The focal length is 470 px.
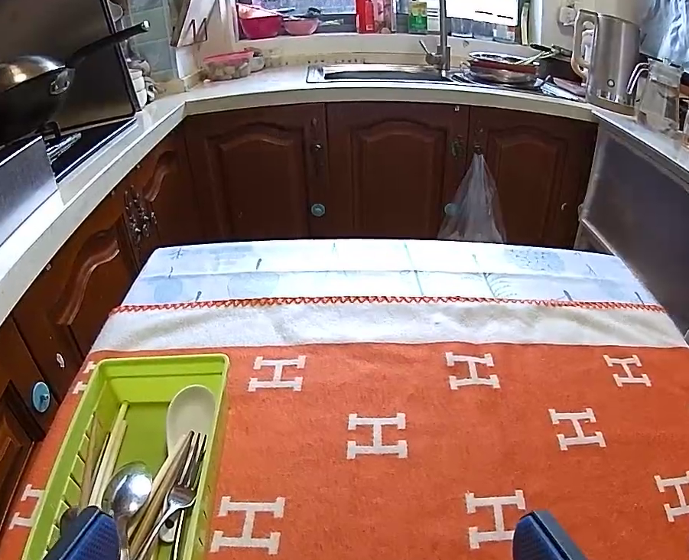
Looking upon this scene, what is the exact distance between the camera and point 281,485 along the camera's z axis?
1.015ft

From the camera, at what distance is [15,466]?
0.399m

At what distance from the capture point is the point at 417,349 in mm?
433

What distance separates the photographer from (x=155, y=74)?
118.8 cm

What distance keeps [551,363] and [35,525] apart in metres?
0.452

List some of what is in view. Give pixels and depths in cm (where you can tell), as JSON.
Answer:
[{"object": "white ceramic spoon", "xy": [191, 402], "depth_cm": 34.0}, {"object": "orange blanket", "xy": [428, 551], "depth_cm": 26.5}, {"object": "lime-green utensil tray", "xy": [203, 475]}]

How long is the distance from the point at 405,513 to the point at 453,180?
107.8 centimetres

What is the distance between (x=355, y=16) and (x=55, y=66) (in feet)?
3.800

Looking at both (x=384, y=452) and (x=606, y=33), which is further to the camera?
(x=606, y=33)

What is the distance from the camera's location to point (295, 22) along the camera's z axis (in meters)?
1.493

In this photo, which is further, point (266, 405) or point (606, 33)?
point (606, 33)

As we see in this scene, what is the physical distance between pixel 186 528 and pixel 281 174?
1.044 metres

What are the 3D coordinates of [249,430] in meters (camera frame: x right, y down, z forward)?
(-0.075, 0.117, 0.352)

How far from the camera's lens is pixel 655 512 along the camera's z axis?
27.7cm

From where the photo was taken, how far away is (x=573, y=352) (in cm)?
43.3

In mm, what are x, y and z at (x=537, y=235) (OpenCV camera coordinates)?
(573, -154, 1329)

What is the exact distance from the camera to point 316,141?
46.31 inches

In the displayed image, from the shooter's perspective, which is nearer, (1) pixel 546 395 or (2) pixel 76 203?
(1) pixel 546 395
